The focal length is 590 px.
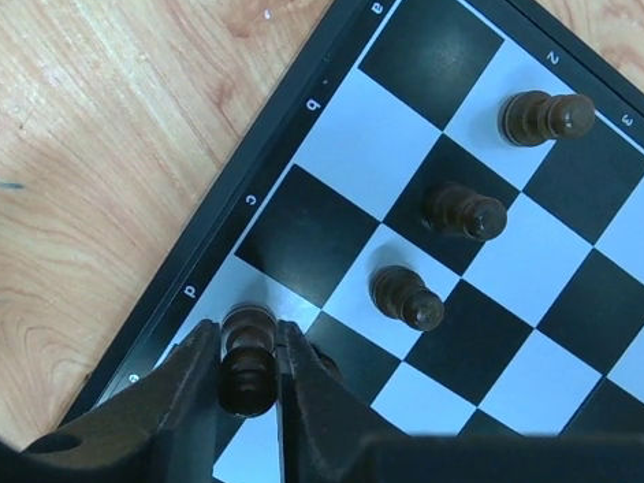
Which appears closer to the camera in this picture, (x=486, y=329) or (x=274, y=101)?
(x=274, y=101)

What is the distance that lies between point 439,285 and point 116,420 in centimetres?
12.4

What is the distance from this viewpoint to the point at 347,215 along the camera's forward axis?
17.4 centimetres

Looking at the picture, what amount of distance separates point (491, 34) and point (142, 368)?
140mm

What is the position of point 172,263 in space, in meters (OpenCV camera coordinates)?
(-0.043, 0.006, 0.168)

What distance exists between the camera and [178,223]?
18.1 cm

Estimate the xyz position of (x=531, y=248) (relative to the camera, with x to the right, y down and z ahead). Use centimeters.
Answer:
(6.4, 0.2, 18.9)

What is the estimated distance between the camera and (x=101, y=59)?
168 millimetres

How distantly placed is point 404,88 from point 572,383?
4.43 inches

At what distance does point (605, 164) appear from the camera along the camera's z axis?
0.189 m

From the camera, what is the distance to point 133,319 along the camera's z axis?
0.169m

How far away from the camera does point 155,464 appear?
7.0cm

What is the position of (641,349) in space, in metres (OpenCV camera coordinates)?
(0.106, 0.036, 0.204)

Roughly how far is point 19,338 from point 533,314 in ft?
0.536

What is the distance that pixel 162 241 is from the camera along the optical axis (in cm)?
18.1

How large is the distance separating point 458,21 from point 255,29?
59 mm

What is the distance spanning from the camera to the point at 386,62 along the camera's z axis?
0.169 meters

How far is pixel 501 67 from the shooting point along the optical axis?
17.6 cm

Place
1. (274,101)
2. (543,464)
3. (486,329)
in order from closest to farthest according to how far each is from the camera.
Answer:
(543,464), (274,101), (486,329)

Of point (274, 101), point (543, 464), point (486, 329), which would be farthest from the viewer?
point (486, 329)

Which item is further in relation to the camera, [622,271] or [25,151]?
[622,271]

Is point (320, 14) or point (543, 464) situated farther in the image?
point (320, 14)

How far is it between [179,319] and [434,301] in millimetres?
72
